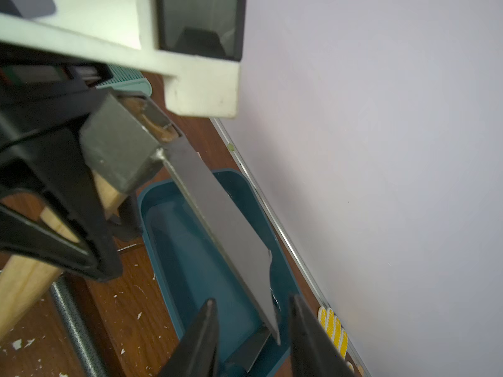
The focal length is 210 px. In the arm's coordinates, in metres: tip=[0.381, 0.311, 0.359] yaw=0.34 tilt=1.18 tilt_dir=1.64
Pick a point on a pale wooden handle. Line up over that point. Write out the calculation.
Pale wooden handle: at (26, 278)
Spot straight below the gripper: (129, 341)
Gap right in the image ≈ -0.098 m
Gap up in the image ≈ 0.016 m
Image right, in the arm's axes = (cos(yaw), sin(yaw)) = (cos(0.34), sin(0.34)) = (0.943, 0.333)
Image up, in the arm's axes = (-sin(yaw), cos(yaw)) = (-0.333, 0.943)
Move = gap right × image right + gap up × image up = -0.098 × (0.943, 0.333) + 0.016 × (-0.333, 0.943) = (-0.098, -0.018) m
Target = tip + move = (0.381, 0.311) + (-0.098, -0.018) = (0.283, 0.293) m
Distance to move = √((-0.098)² + (-0.018)²) = 0.100 m
Lined up already (within 0.02 m)? 0.100 ≥ 0.02, so no
